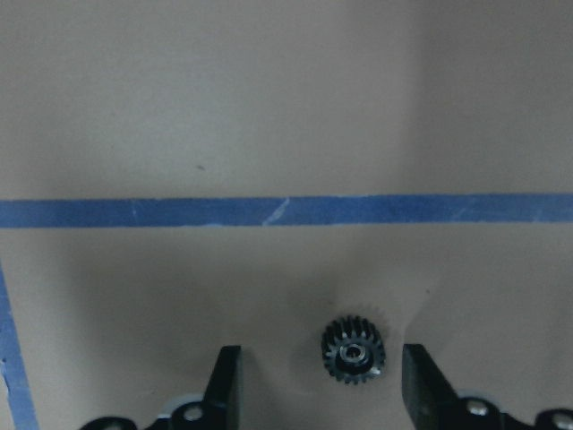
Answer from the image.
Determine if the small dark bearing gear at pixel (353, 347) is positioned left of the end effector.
nope
